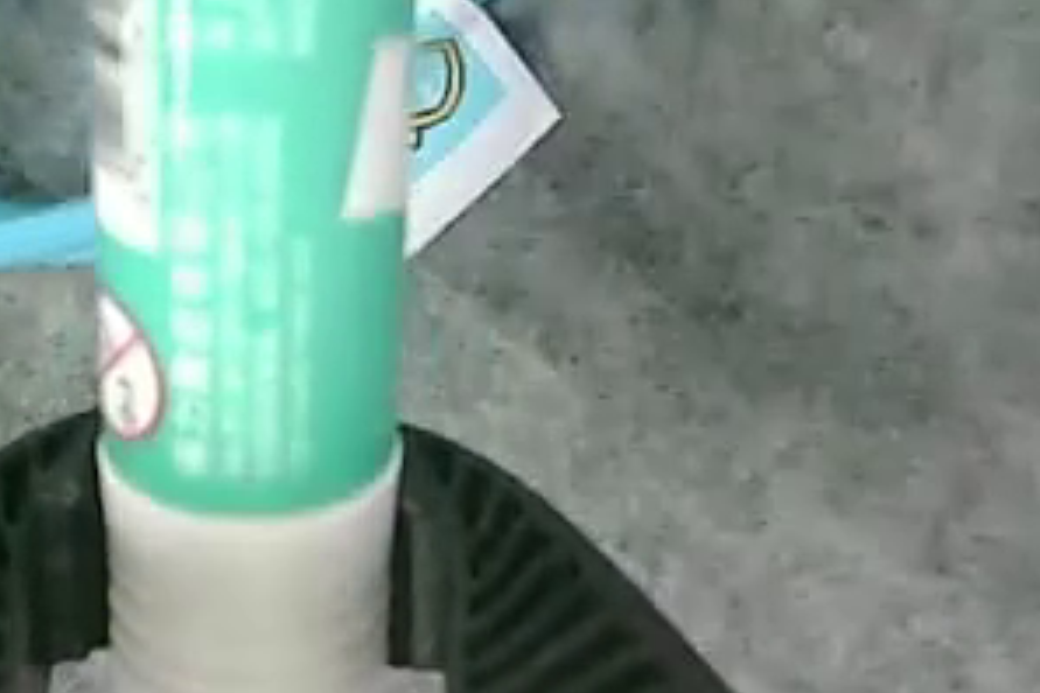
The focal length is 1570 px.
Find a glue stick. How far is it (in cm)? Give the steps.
Pixel: (253, 47)
Edges: (99, 105), (407, 105)
Apparent size = 407 - 99 = 308 px
Real size ≈ 2.0 cm
Depth = focal length * real size / apparent size = 1570 * 2.0 / 308 = 10.2 cm
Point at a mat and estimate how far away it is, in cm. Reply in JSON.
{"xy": [1020, 537], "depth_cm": 19.4}
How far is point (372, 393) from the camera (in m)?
0.110
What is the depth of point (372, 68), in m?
0.098
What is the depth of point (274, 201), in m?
0.099
